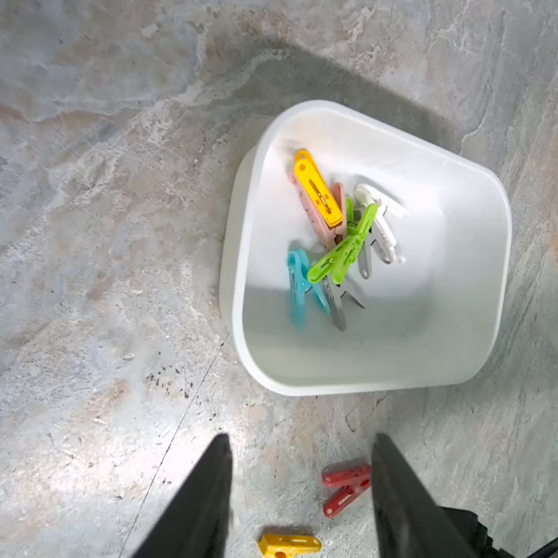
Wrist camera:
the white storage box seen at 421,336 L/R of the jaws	Right
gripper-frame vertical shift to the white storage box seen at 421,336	Down 14.7 cm
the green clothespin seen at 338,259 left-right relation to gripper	Right
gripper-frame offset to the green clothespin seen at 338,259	Right 2.8 cm; down 4.5 cm; forward 17.6 cm
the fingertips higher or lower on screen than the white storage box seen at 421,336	Lower
